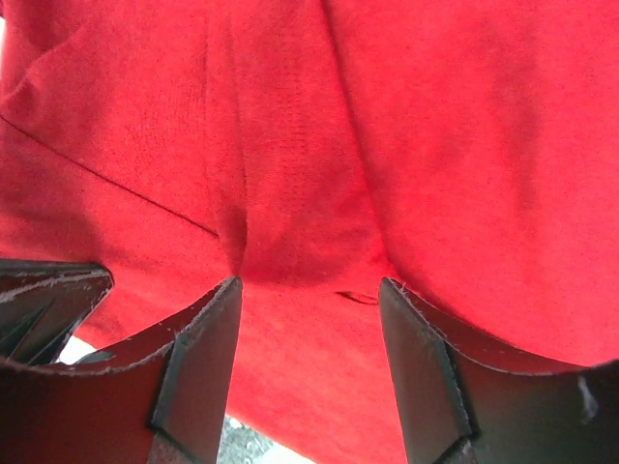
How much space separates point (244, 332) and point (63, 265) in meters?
0.094

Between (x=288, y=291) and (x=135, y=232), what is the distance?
0.274 feet

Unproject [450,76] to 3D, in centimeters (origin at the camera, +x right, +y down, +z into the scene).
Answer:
(5.7, -6.6, 15.6)

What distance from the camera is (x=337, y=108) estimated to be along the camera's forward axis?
0.162 meters

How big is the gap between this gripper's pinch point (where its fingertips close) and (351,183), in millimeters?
51

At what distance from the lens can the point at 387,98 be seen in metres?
0.161

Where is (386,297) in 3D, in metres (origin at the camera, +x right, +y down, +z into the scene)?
(0.026, 0.021, 0.133)

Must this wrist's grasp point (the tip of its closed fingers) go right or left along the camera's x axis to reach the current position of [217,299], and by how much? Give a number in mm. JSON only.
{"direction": "left", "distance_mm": 28}

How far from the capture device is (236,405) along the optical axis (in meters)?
0.222

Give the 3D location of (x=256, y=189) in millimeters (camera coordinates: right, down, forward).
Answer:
(-26, -21, 173)

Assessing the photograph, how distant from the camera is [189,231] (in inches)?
7.36

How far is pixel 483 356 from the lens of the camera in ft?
0.238

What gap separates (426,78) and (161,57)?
0.112 meters

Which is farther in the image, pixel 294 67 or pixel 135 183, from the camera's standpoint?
pixel 135 183

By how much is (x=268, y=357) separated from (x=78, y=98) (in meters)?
0.158

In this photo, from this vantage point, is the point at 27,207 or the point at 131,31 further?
the point at 27,207

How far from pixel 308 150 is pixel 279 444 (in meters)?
0.183

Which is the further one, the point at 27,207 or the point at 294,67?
the point at 27,207

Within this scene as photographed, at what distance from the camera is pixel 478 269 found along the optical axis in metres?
0.188

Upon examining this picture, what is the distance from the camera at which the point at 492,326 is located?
19.9 centimetres

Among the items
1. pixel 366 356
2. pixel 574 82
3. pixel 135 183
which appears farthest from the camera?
pixel 366 356

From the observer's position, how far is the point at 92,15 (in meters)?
0.155

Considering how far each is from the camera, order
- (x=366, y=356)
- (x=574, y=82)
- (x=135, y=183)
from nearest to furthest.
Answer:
(x=574, y=82)
(x=135, y=183)
(x=366, y=356)

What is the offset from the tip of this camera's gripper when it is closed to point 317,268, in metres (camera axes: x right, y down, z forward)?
(0.004, -0.005, 0.021)

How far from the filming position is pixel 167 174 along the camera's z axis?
17.7 cm

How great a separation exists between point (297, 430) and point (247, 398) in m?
0.037

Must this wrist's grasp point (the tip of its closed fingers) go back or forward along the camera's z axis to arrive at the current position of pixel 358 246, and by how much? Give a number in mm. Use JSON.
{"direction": "forward", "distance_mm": 22}
